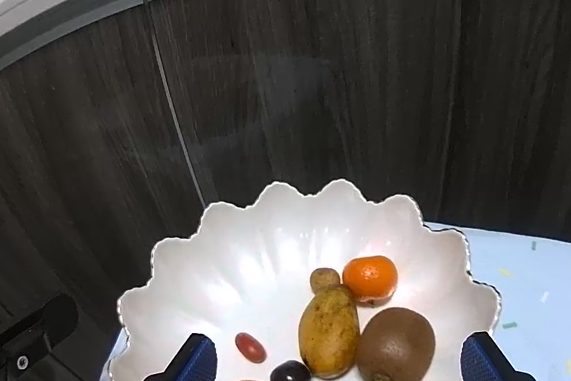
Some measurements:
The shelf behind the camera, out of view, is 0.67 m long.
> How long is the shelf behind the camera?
The shelf behind the camera is 0.67 m long.
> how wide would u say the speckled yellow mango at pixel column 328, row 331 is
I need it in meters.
roughly 0.047m
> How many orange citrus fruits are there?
Just one
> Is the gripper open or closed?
The gripper is open.
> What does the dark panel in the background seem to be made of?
Wood or wood-look laminate
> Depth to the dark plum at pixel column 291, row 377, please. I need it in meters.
roughly 0.242m
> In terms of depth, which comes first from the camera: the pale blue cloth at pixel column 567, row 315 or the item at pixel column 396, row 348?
the item at pixel column 396, row 348
